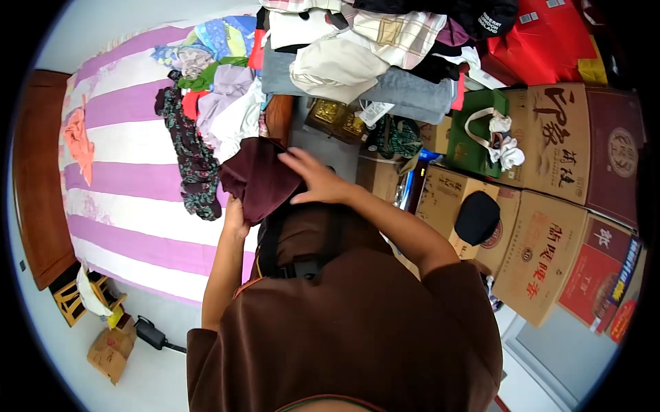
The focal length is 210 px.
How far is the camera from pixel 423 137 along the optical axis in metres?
0.995

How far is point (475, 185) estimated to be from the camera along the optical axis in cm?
62.8

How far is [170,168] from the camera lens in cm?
82.4

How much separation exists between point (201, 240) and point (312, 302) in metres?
1.006

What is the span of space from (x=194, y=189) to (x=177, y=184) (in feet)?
0.441

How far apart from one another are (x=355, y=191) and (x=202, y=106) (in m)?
0.685

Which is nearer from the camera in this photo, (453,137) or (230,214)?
(230,214)

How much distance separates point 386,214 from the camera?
37.8 centimetres

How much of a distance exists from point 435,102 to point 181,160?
1051 mm

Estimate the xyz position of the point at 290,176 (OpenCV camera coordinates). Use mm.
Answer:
(-94, -43, 490)

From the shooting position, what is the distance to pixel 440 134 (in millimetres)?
895

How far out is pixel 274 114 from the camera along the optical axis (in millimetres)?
813

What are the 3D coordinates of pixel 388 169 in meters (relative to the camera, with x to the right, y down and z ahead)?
(0.311, -0.134, 1.101)

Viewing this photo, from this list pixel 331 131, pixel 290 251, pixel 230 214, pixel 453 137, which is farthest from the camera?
pixel 331 131

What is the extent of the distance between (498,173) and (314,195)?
796 mm

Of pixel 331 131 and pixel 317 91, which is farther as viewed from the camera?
pixel 331 131

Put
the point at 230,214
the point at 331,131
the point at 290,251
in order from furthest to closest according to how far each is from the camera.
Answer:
the point at 331,131 → the point at 230,214 → the point at 290,251

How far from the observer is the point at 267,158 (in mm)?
484

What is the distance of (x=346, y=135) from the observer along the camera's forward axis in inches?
43.29

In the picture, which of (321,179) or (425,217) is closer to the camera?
(321,179)

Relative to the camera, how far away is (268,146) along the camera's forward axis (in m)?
0.526

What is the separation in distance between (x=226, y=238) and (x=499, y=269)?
100.8 cm

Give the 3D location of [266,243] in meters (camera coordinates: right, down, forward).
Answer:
(-0.123, 0.094, 0.385)
